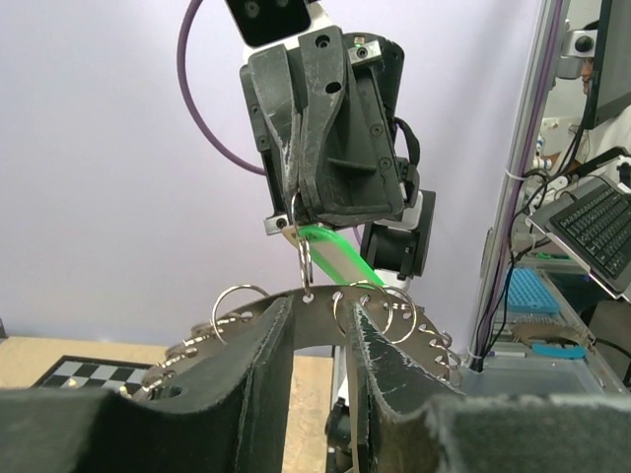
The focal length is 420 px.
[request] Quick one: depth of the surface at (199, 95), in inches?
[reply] 28.8 inches
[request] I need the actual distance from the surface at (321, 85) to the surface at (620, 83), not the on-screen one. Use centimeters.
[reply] 59.5 centimeters
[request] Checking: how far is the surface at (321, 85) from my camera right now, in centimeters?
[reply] 20.4 centimeters
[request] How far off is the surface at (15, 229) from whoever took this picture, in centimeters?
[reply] 88.0 centimeters
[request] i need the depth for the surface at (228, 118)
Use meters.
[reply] 0.744 meters
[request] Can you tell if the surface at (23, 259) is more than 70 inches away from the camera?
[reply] no
